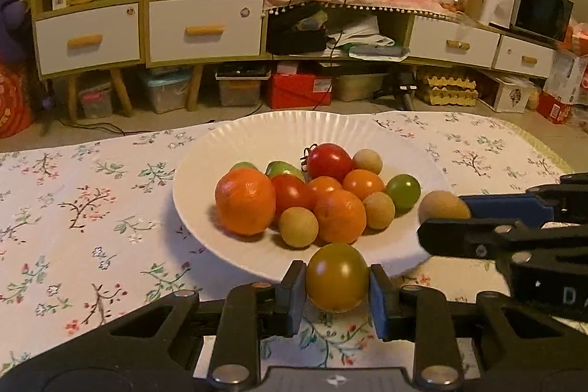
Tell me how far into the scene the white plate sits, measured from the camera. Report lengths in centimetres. 32.4 cm.
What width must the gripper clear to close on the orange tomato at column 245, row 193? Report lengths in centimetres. 3.8 cm.
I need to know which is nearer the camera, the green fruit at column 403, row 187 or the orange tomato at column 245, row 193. The orange tomato.
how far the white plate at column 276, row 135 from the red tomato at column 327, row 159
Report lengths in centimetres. 6.6 cm.
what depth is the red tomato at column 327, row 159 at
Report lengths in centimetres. 28.6 cm.
